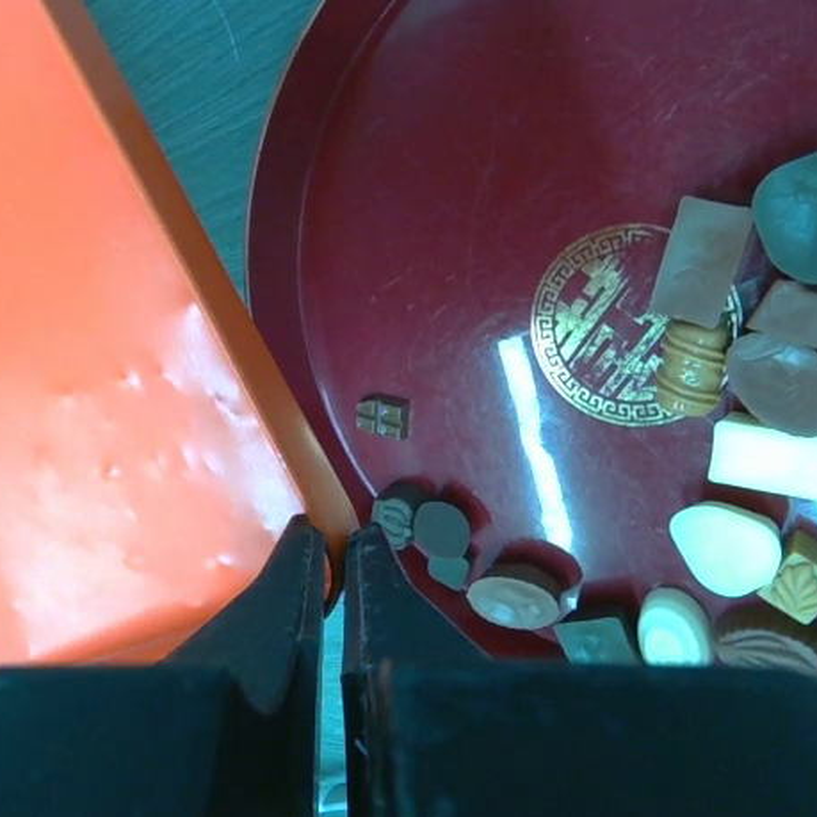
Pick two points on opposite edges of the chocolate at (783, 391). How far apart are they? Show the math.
Physical span ≈ 2.5 cm
Opposite edges: (772, 426), (798, 345)
Apparent span = √((798 − 772)² + (426 − 345)²) = 85 px
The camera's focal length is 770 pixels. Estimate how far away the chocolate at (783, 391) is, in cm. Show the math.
Distance from the camera = focal length × physical span ÷ apparent span = 770 × 2.5 ÷ 85 = 22.6 cm
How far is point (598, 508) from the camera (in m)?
0.292
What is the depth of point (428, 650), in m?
0.081
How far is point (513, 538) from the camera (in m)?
0.320
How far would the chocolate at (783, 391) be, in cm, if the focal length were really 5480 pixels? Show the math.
Distance from the camera = focal length × physical span ÷ apparent span = 5480 × 2.5 ÷ 85 = 161.2 cm
